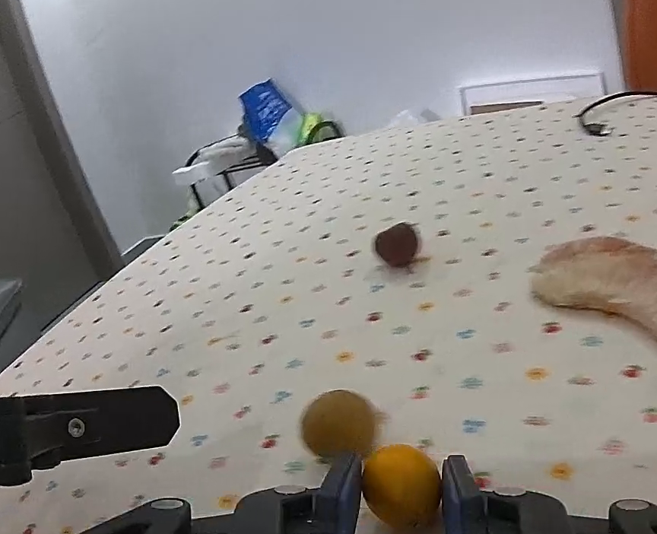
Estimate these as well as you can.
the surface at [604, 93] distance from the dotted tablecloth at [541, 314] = 1.55 meters
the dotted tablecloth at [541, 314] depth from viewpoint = 0.23 meters
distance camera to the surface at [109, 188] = 2.73 meters
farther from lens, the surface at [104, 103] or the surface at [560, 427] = The surface at [104, 103]
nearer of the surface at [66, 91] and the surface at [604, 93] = The surface at [604, 93]
